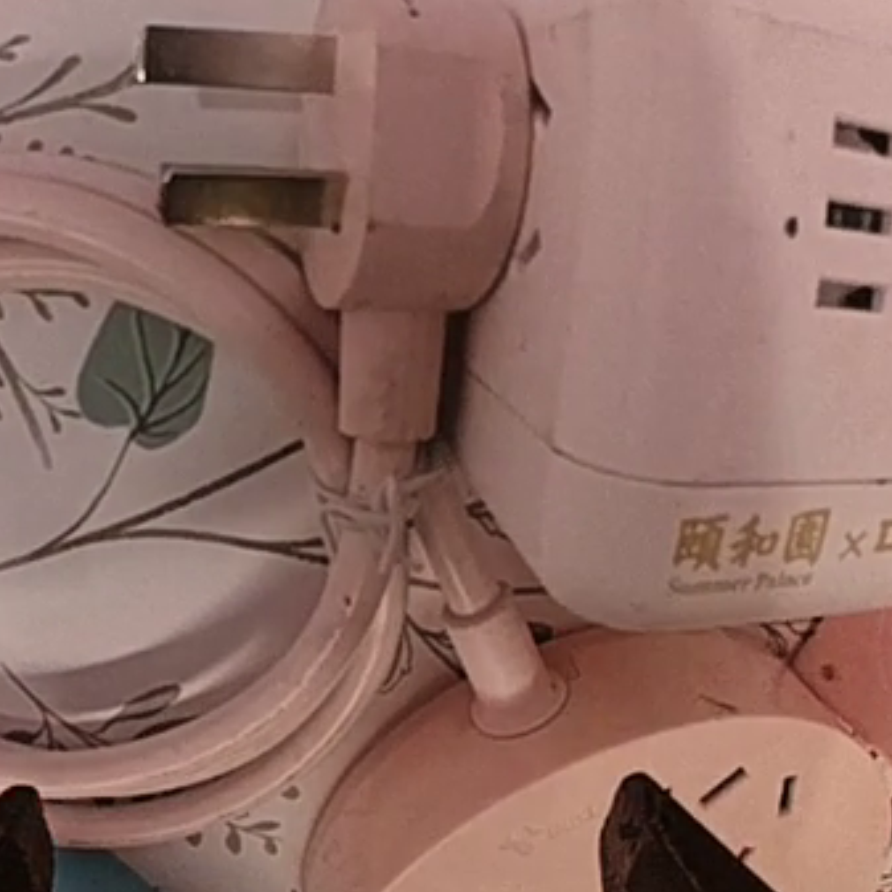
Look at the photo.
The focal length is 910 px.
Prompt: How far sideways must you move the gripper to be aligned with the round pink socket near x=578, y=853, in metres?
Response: right: 0.035 metres

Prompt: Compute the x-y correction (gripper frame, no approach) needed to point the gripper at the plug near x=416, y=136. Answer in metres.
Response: right: 0.008 metres; up: 0.073 metres

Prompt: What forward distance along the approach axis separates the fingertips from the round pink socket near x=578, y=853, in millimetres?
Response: approximately 8 millimetres

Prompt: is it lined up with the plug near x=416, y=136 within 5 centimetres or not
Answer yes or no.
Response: no

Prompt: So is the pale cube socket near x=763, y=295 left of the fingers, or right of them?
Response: right

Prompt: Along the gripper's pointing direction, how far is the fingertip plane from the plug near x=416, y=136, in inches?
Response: approximately 0.6 inches

